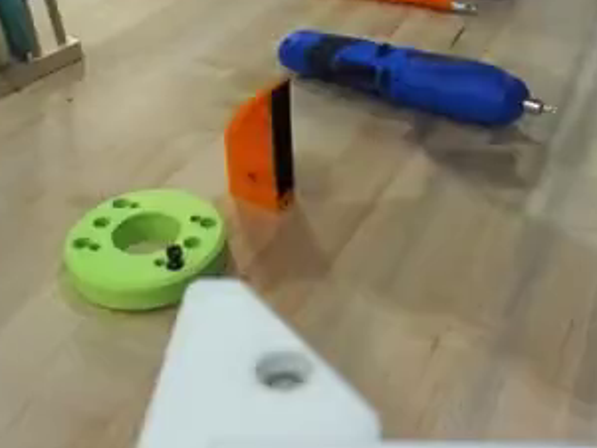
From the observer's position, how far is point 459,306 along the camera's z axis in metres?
0.396

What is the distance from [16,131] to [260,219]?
214 millimetres

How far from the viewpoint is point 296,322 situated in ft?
1.286

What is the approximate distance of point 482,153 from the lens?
51.3 cm

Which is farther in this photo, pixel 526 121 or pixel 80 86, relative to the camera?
pixel 80 86

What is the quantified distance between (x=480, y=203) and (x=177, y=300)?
20.3 centimetres

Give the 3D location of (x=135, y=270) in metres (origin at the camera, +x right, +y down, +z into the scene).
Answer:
(-0.086, 0.024, 0.399)

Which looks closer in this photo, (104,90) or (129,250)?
(129,250)

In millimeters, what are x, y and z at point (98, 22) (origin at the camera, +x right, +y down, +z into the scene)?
(-189, -192, 704)

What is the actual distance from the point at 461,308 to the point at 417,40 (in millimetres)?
350

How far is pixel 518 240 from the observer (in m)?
0.437

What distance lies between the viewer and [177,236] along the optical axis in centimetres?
43.7

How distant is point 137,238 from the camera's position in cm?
44.4

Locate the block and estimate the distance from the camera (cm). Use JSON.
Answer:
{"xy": [260, 147], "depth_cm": 44.4}

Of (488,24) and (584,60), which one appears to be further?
(488,24)

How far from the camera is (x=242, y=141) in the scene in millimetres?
448

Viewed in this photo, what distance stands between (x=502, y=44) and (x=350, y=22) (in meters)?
0.150

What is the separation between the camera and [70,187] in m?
0.496
